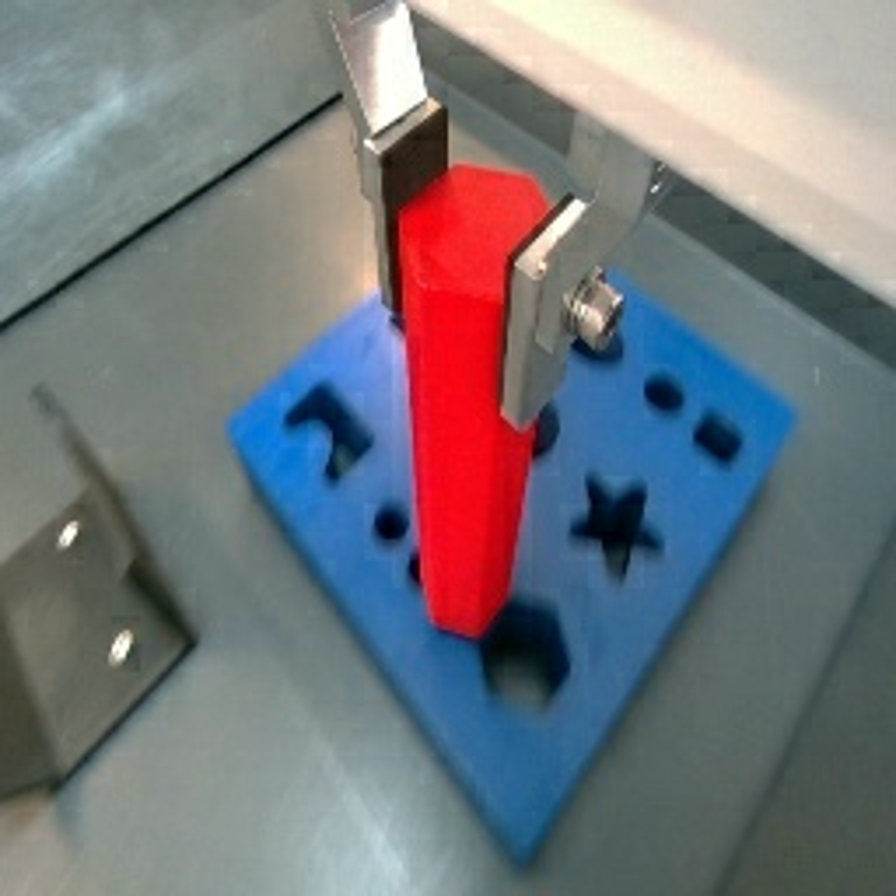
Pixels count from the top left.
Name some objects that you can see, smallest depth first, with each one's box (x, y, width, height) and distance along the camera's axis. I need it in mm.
1. blue shape sorting board: [231, 276, 563, 585]; 289 mm
2. black metal bracket: [0, 388, 196, 410]; 309 mm

